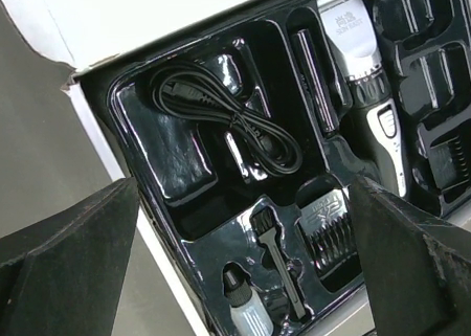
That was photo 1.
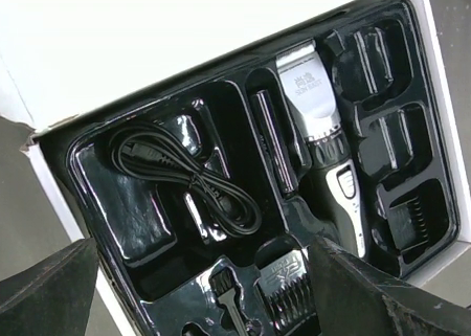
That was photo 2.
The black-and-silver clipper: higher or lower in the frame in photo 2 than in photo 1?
Lower
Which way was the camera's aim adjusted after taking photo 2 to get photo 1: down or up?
Down
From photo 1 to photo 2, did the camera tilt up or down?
Up
